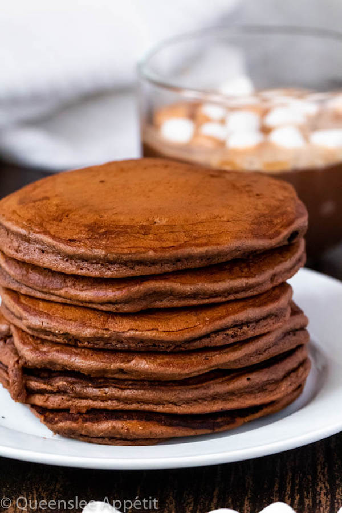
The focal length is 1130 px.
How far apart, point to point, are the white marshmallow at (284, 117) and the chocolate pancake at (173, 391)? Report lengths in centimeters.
20.0
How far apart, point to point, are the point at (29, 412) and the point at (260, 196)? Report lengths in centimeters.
10.6
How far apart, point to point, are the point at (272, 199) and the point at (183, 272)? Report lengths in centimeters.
4.8
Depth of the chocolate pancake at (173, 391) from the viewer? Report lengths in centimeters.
35.2
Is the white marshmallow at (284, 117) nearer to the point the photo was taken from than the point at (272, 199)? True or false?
False.
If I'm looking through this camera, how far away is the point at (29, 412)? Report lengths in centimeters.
37.2
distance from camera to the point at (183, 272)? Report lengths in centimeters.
35.1
